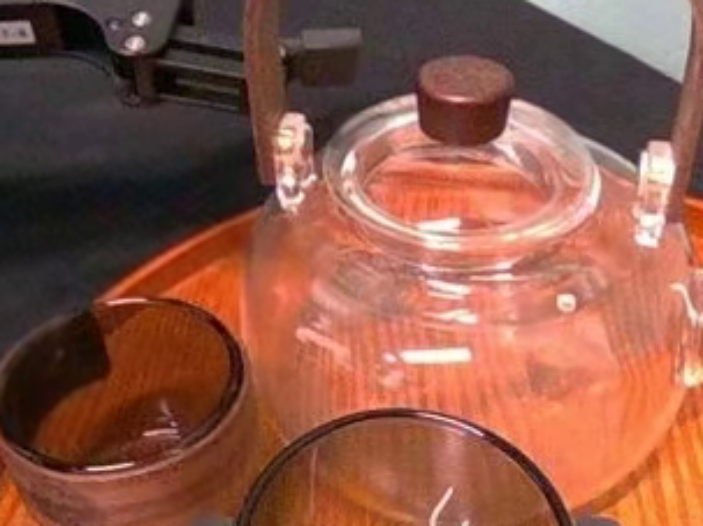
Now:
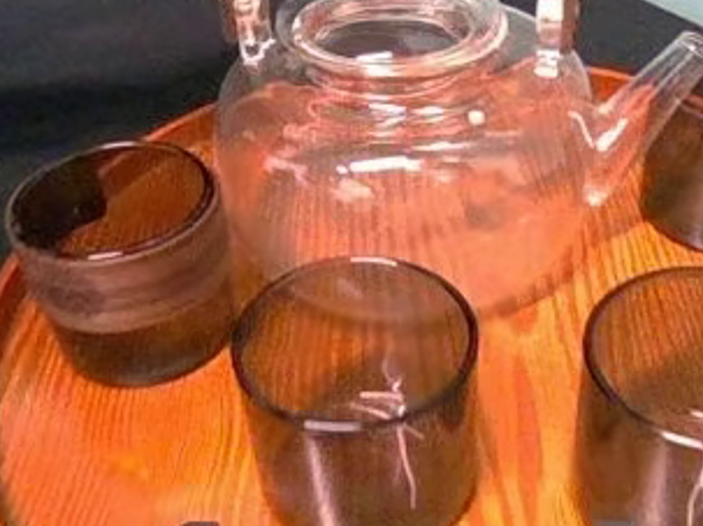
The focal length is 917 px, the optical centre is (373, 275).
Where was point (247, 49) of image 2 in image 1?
[284, 189]
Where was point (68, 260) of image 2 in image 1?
[62, 472]
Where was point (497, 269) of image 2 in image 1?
[578, 471]
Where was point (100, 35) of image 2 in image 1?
[110, 117]
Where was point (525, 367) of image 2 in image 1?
out of view
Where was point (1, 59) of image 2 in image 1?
out of view
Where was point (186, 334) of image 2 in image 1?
out of view
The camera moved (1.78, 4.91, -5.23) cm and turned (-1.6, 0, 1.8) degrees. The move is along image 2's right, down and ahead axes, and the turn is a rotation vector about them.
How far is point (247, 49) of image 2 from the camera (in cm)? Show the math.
In image 1: (284, 189)
Lens distortion: small
Without the rotation = (284, 189) rotated by (1.6, 0, -1.8) degrees = (281, 166)
Disparity in y = 166 - 49 = 117 px
Pixels from centre = 166 - 275 = -109 px
Depth = (focal length * move down - pixels from centre * move ahead) / disparity = (917 * 4.91 - (-109) * (-5.23)) / 117 = (4502.47 - 570.07) / 117 = 3932.4 / 117 = 33.6 cm
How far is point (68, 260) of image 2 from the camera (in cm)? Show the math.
In image 1: (62, 472)
Lens distortion: small
Without the rotation = (62, 472) rotated by (1.6, 0, -1.8) degrees = (70, 455)
Disparity in y = 455 - 260 = 195 px
Pixels from centre = 455 - 275 = 180 px
Depth = (focal length * move down - pixels from centre * move ahead) / disparity = (917 * 4.91 - 180 * (-5.23)) / 195 = (4502.47 - (-941.4)) / 195 = 5443.87 / 195 = 27.9 cm
